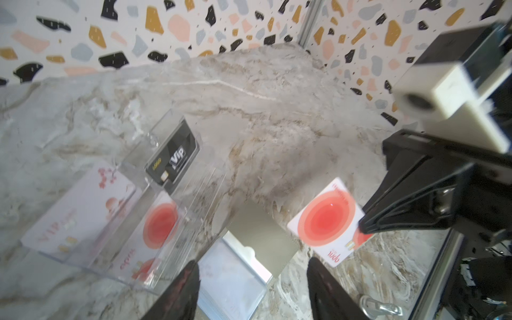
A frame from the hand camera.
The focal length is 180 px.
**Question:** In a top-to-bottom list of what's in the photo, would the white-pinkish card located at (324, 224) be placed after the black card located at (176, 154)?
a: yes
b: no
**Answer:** a

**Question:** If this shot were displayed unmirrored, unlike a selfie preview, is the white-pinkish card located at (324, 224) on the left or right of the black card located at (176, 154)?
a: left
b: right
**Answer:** b

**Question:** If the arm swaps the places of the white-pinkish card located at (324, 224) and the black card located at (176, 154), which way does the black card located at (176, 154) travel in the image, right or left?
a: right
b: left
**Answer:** a

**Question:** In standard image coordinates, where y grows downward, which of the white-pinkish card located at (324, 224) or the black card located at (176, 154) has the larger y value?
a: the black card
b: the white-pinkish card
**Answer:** b

